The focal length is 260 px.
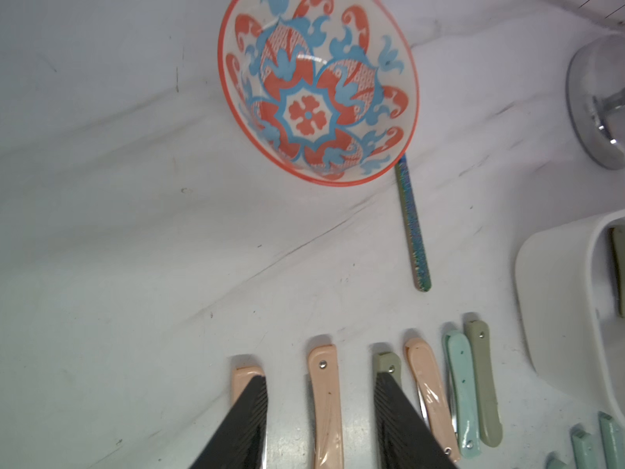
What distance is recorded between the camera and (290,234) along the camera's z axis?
7.45 inches

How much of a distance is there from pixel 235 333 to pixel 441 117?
24.3cm

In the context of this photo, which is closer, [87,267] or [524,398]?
[87,267]

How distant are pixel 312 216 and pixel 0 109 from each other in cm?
18.6

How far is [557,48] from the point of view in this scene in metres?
0.301

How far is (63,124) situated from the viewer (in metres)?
0.152

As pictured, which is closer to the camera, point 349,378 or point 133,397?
point 133,397

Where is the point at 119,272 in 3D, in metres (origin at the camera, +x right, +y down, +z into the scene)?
(-0.114, 0.021, 0.155)

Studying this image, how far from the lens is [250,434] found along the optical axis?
7.4 cm

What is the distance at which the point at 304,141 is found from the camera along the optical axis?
187 mm

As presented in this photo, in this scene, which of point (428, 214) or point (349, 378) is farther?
point (428, 214)

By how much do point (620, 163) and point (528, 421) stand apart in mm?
296

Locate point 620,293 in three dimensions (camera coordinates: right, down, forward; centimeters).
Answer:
(35.0, 6.3, 29.9)

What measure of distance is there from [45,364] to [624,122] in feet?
1.804

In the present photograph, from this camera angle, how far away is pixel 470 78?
0.842 feet

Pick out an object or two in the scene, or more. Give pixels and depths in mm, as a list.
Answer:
- peach knife (325, 414): 178 mm

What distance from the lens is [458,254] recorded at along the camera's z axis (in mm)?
237

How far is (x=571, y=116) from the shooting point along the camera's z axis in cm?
30.2
